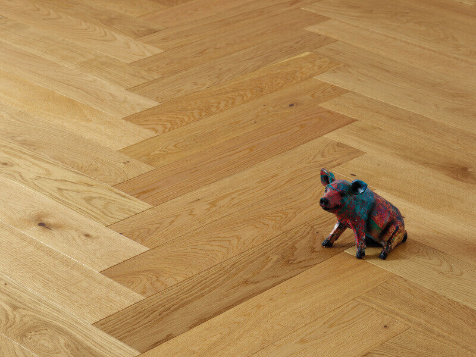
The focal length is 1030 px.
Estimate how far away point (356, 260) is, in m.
2.225
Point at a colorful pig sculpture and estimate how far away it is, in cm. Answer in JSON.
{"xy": [362, 215], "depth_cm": 216.5}
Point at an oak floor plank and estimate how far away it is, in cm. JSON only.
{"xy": [219, 288], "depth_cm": 213.8}
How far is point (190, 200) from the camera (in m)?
2.408
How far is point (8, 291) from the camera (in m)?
2.101
